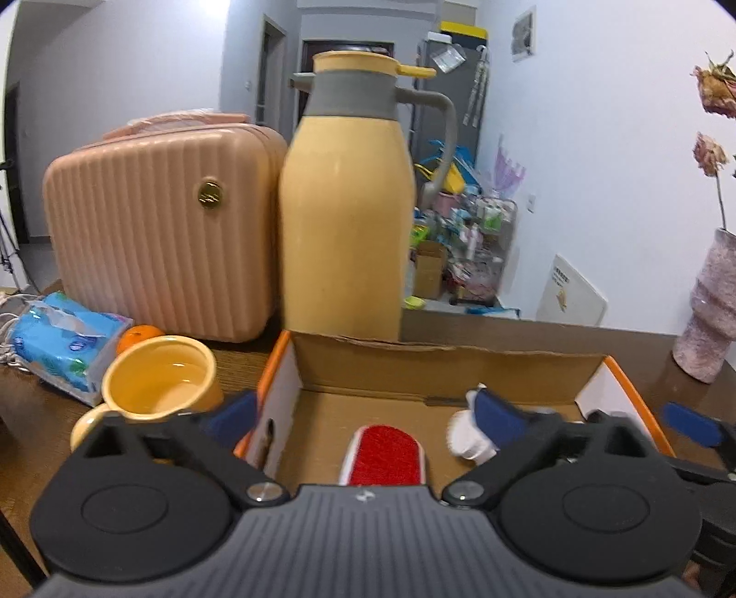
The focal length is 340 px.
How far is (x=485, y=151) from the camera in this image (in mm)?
2326

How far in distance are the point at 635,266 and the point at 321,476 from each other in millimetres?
1063

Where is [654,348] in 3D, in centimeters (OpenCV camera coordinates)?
(50.0, 7.2, 44.0)

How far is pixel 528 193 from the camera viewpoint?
161.9cm

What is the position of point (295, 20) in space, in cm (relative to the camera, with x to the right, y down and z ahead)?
(-88.1, -353.5, 308.0)

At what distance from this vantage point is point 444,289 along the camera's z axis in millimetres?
2192

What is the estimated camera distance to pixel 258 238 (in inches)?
12.24

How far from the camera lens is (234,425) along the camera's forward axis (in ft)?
0.372

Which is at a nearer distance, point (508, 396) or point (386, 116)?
point (386, 116)

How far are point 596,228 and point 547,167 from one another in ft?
1.759

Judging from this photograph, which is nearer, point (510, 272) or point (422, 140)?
point (510, 272)

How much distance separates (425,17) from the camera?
10.250 feet

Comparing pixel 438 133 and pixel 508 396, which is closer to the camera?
pixel 508 396

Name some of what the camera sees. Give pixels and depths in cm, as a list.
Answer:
- orange cardboard box [460, 368]: 31.0 cm

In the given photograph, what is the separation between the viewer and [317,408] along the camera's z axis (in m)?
0.309

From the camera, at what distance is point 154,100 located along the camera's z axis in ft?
6.404

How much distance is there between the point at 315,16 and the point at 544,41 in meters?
3.480

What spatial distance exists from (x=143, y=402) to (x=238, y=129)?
0.258 meters
